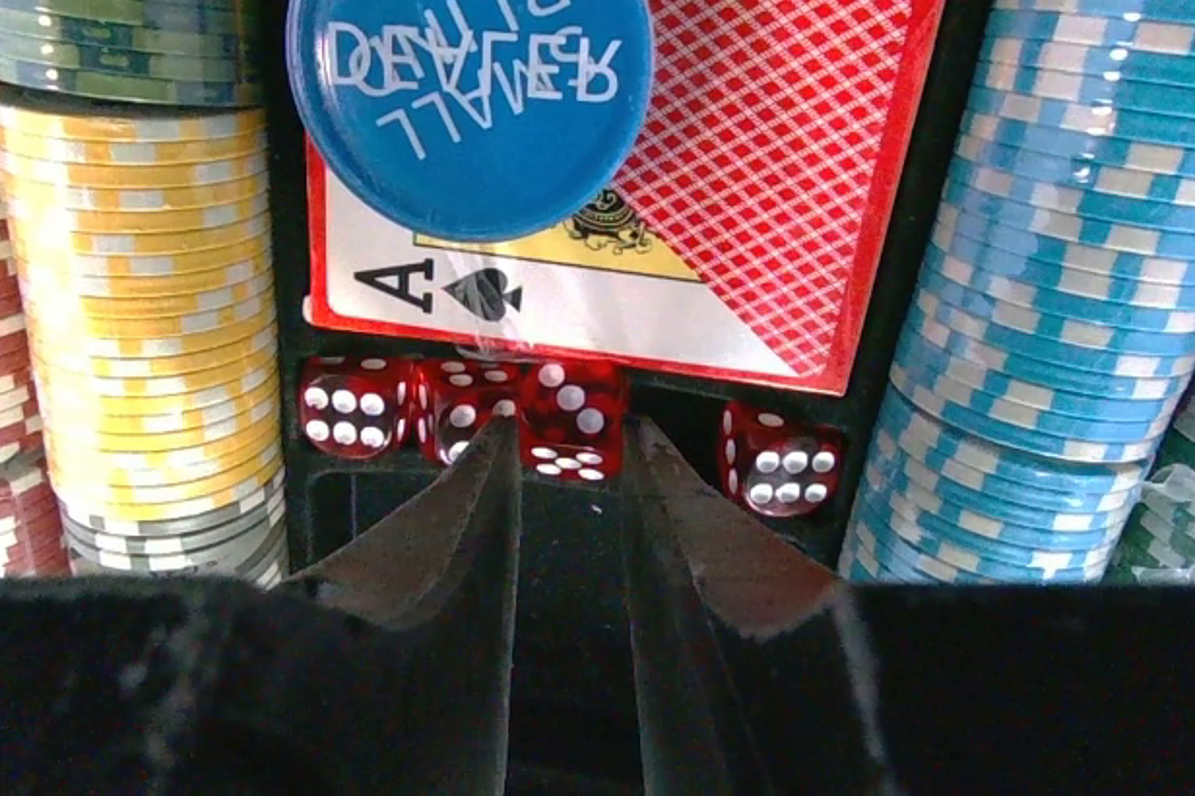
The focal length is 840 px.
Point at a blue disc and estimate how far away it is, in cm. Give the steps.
Pixel: (466, 14)
Opposite edges: (288, 52), (652, 52)
Size in the image = 652 - 288 = 364 px
Real size ≈ 4.9 cm
Depth = focal length * real size / size in the image = 840 * 4.9 / 364 = 11.3 cm
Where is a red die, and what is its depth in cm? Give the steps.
Pixel: (780, 457)
Opposite edges: (719, 449), (838, 484)
Size in the image = sqrt((838 - 719)^2 + (484 - 449)^2) = 124 px
Real size ≈ 2.1 cm
Depth = focal length * real size / size in the image = 840 * 2.1 / 124 = 14.2 cm
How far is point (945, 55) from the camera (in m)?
0.117
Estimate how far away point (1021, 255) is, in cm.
11.0
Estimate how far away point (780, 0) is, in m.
0.115
